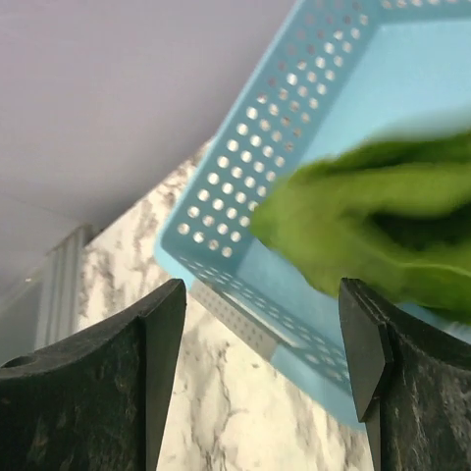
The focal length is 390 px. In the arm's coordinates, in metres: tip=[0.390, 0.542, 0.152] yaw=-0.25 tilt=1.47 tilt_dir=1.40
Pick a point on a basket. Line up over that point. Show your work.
Basket: pixel (350, 69)
Where the gripper would land: (380, 356)
Offset right in the picture ≈ 0.019 m (measured parallel to the ground, though from here the point appears left of the landing spot)
Offset up in the picture ≈ 0.247 m
Picture right, in the arm's axes = (cos(yaw), sin(yaw)) = (cos(-0.25), sin(-0.25)) = (0.969, -0.247)
Picture up, in the arm's axes = (-sin(yaw), cos(yaw)) = (0.247, 0.969)
Move = offset right × picture right + offset up × picture up = 0.019 × (0.969, -0.247) + 0.247 × (0.247, 0.969) = (0.079, 0.235) m
New position = tip + move = (0.390, 0.542) + (0.079, 0.235) = (0.469, 0.777) m
Distance to move = √(0.079² + 0.235²) = 0.248 m
Already lined up (within 0.02 m)? 0.248 ≥ 0.02, so no
